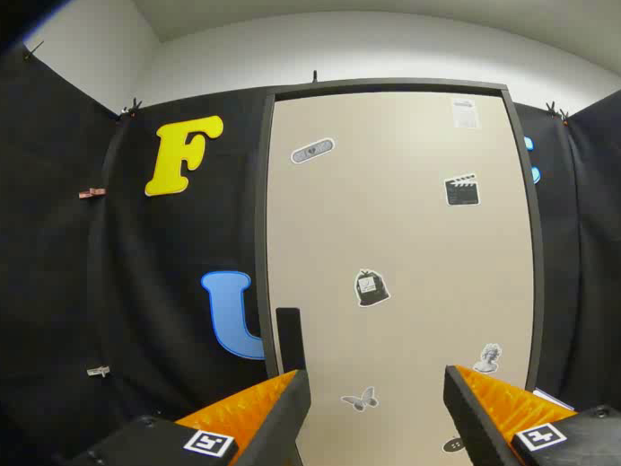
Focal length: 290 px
please estimate depth for the point at (x=614, y=342)
50 cm
please estimate depth for the point at (x=361, y=298)
34 cm
please estimate depth for the point at (x=527, y=152)
30 cm
please estimate depth for the point at (x=322, y=427)
33 cm
please estimate depth for the point at (x=275, y=146)
40 cm
please estimate depth for the point at (x=559, y=57)
90 cm
Please tell me the depth of the point at (x=564, y=381) as seen from the camera.
66 cm
